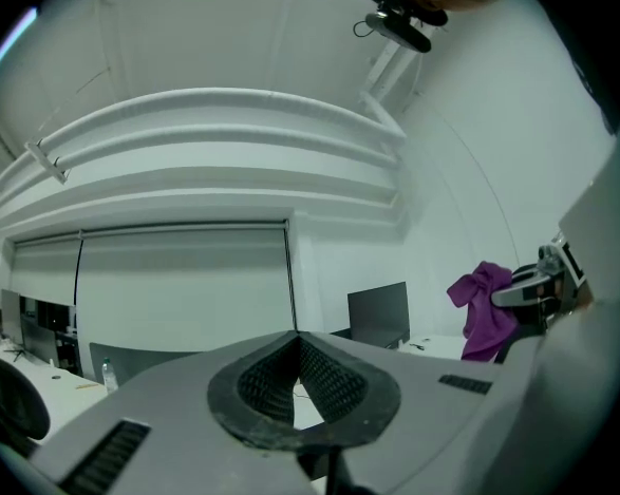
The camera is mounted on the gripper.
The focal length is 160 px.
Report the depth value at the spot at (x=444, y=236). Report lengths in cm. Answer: About 108.0 cm
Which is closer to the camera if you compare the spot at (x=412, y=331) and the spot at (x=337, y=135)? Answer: The spot at (x=412, y=331)
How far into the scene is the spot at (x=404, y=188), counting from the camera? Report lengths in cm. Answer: About 137.9 cm
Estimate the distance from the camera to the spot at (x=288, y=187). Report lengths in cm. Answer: About 111.0 cm
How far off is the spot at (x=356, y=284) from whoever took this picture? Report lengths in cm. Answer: About 105.4 cm
